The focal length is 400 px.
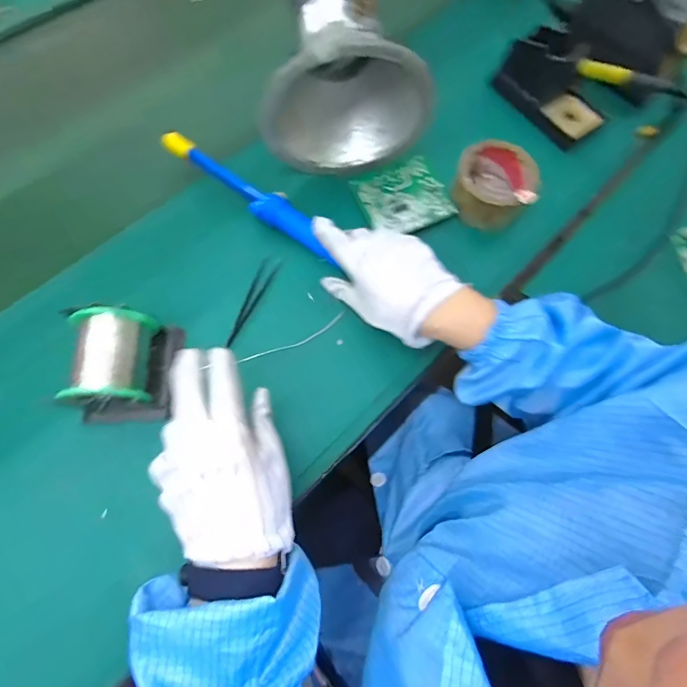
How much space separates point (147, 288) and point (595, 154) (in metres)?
0.598

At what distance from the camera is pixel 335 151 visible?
48.4 cm

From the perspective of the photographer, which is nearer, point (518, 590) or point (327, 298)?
point (518, 590)

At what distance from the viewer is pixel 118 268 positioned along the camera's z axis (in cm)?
47.9

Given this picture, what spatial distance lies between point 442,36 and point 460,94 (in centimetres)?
7.9

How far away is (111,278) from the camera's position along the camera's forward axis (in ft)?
1.553

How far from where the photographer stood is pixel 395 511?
1.608 feet

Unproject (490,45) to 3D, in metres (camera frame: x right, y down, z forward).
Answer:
(0.201, -0.408, 0.553)

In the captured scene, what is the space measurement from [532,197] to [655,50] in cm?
28.9

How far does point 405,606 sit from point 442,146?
63.1 cm

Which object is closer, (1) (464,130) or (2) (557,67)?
(2) (557,67)

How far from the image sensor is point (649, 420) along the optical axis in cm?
24.5

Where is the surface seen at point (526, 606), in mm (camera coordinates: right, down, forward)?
(96, 139, 213)

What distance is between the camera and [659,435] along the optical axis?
241mm

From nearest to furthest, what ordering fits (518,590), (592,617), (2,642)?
(592,617) → (518,590) → (2,642)

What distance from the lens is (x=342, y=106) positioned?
0.466m

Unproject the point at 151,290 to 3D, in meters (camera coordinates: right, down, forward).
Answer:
(-0.235, -0.065, 0.495)

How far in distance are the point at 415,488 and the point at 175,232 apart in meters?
0.437

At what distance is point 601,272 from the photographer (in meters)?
0.612

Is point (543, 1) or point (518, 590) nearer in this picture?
point (518, 590)

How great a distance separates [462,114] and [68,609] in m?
0.802

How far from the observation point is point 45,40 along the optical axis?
0.574 m

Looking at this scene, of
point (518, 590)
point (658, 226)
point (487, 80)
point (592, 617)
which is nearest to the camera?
point (592, 617)
